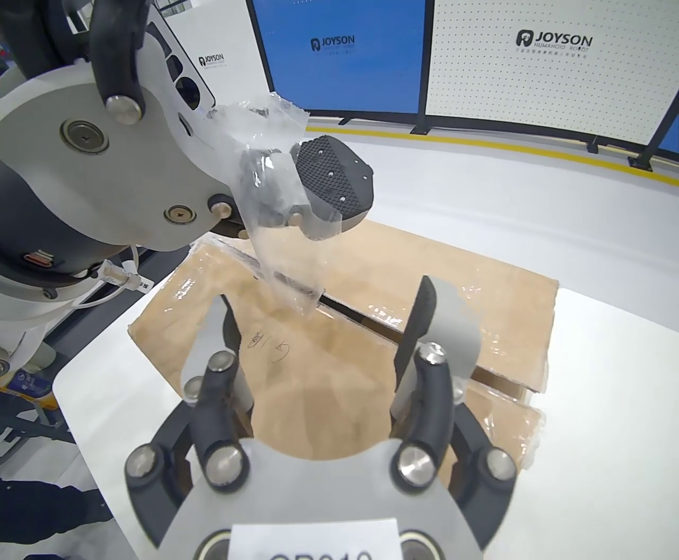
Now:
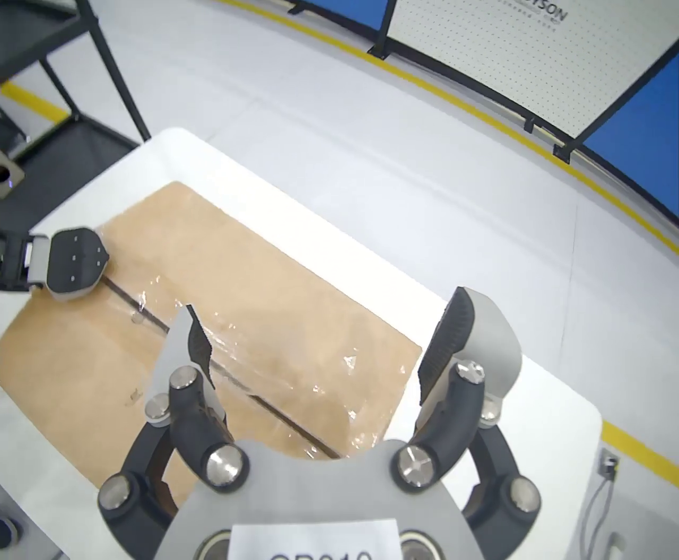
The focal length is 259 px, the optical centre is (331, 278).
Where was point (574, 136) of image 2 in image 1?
[646, 142]
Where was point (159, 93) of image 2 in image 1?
hidden
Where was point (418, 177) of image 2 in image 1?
[488, 217]
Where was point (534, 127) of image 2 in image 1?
[599, 147]
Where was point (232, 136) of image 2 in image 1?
hidden
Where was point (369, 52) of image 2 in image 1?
[412, 132]
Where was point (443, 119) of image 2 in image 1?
[499, 163]
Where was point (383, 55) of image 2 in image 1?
[425, 131]
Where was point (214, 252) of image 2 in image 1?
hidden
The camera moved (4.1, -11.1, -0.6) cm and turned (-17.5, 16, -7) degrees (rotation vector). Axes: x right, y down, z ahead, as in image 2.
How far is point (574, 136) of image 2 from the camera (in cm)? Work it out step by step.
In image 1: (646, 142)
Lens distortion: too large to triangulate
Depth ≈ 159.9 cm
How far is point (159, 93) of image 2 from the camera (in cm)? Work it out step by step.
In image 1: hidden, so can't triangulate
Depth ≈ 130.4 cm
